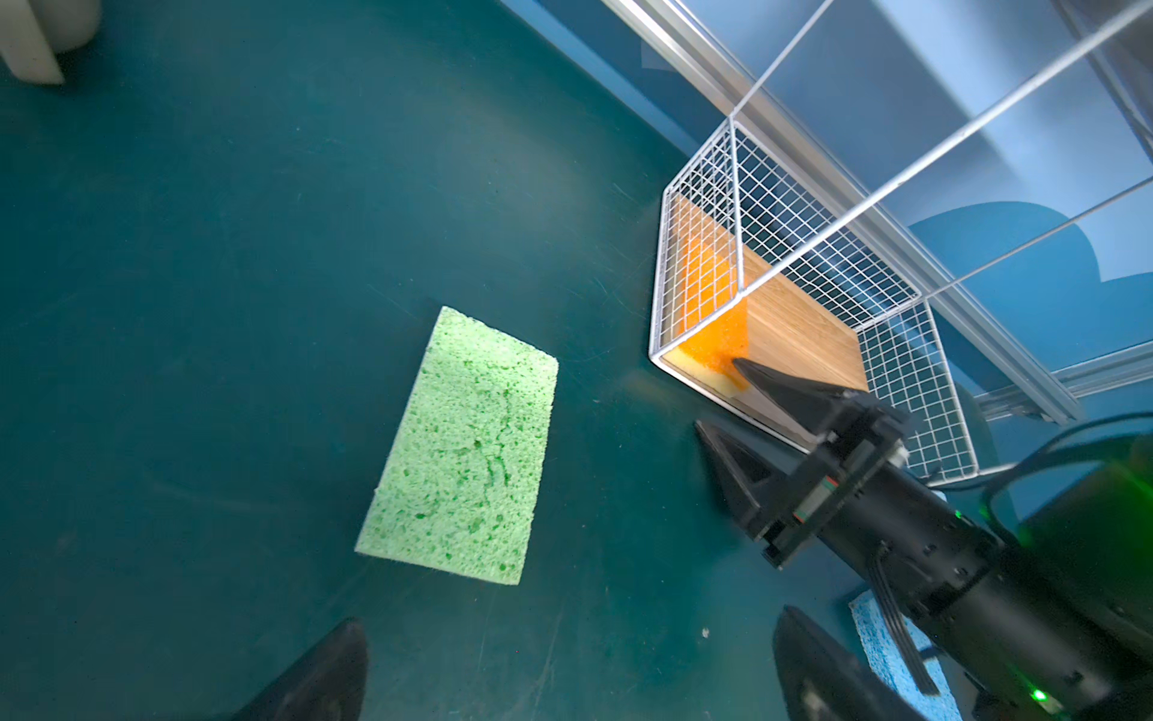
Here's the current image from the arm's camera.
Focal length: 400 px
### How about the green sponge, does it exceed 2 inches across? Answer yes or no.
yes

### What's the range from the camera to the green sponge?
6.9 inches

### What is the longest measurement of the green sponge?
4.3 inches

